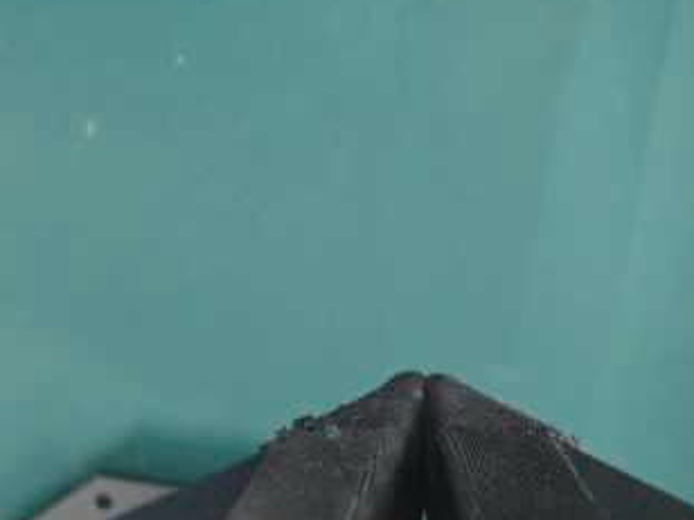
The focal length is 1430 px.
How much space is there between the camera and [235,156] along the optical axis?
1.176 ft

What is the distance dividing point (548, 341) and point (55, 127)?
0.438 ft

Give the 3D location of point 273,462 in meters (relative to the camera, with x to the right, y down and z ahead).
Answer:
(-0.004, 0.012, 0.086)

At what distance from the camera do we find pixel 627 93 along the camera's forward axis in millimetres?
366

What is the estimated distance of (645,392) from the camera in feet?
1.20

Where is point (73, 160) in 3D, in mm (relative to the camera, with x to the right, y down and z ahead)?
(-67, -24, 355)

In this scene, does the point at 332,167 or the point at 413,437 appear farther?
the point at 332,167

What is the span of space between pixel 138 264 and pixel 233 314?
0.03m

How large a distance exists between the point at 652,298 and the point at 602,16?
0.239 ft

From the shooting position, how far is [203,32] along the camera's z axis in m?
0.36

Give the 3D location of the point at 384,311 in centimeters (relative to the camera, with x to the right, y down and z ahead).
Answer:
(0.9, 1.3, 36.2)

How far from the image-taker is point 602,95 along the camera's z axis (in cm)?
36.6

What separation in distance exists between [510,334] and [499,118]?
0.180 feet

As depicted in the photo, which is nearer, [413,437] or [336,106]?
[413,437]

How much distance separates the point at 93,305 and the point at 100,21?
0.227 ft

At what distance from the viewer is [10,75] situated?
1.158 feet

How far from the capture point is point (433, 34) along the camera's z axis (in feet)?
1.19

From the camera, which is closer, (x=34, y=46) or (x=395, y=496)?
(x=395, y=496)

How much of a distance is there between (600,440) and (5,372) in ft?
0.49

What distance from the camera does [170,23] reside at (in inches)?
14.07

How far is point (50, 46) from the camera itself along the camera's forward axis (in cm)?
35.4
